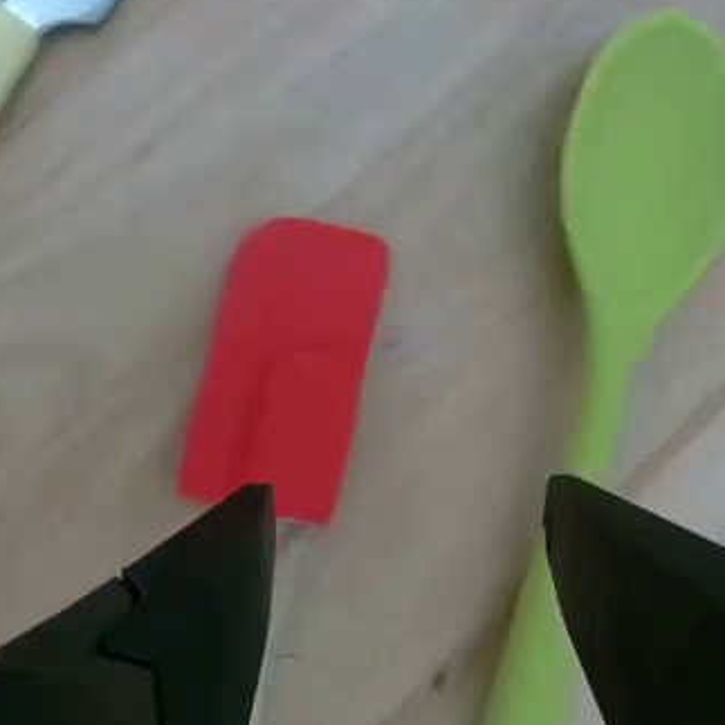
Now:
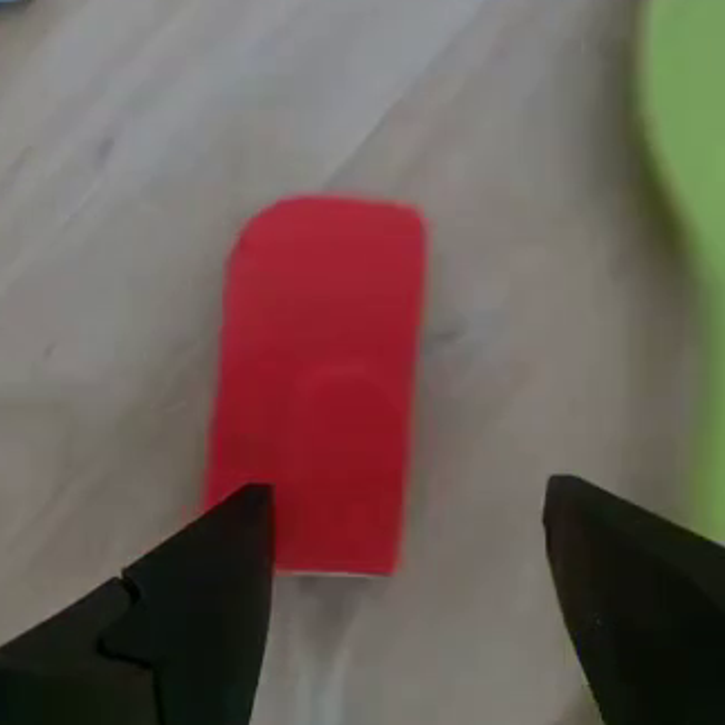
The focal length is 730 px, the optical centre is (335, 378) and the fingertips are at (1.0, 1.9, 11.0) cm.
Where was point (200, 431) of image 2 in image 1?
[186, 393]
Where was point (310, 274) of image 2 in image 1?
[295, 279]
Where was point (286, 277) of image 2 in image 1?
[275, 278]
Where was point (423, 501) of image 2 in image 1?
[359, 470]
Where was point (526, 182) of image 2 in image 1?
[467, 234]
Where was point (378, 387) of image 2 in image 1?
[336, 377]
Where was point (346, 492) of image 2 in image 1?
[304, 449]
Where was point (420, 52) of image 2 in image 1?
[400, 122]
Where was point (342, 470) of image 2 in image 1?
[302, 432]
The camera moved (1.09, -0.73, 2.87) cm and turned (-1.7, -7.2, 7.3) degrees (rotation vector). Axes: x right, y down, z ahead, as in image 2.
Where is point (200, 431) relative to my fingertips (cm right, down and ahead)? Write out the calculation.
Match in image 1: (186, 393)
Lens distortion: small
With the camera's turn undone = (186, 393) rotated by (1.7, 7.2, -7.3) degrees = (281, 384)
Parallax in x = 281 - 200 = 81 px
Pixels from centre = 281 - 335 = -54 px
Depth = (focal length * move right - pixels from centre * move ahead) / parallax = (730 * 1.09 - (-54) * 2.87) / 81 = (795.7 - (-154.98)) / 81 = 950.68 / 81 = 11.7 cm
Right of the camera = (x - centre x) * depth / focal length = (200 - 335) * 11.7 / 730 = -2.2 cm
Down from the camera = (y - centre y) * depth / focal length = (431 - 378) * 11.7 / 730 = 0.8 cm
Offset = (right, down, depth) - fingertips = (-2.2, 0.8, 11.7) - (1.0, 1.9, 11.0) = (-3.2, -1.1, 0.7) cm
If I closed now, would that point be between the fingertips? maybe
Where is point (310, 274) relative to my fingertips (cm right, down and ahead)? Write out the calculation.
Match in image 1: (295, 279)
Lens distortion: small
With the camera's turn undone = (295, 279) rotated by (1.7, 7.2, -7.3) degrees = (373, 257)
Parallax in x = 373 - 310 = 63 px
Pixels from centre = 373 - 335 = 38 px
Depth = (focal length * move right - pixels from centre * move ahead) / parallax = (730 * 1.09 - 38 * 2.87) / 63 = (795.7 - 109.06) / 63 = 686.64 / 63 = 10.9 cm
Right of the camera = (x - centre x) * depth / focal length = (310 - 335) * 10.9 / 730 = -0.4 cm
Down from the camera = (y - centre y) * depth / focal length = (274 - 378) * 10.9 / 730 = -1.6 cm
Offset = (right, down, depth) - fingertips = (-0.4, -1.6, 10.9) - (1.0, 1.9, 11.0) = (-1.4, -3.5, -0.1) cm
If I closed now, would that point be between the fingertips? no
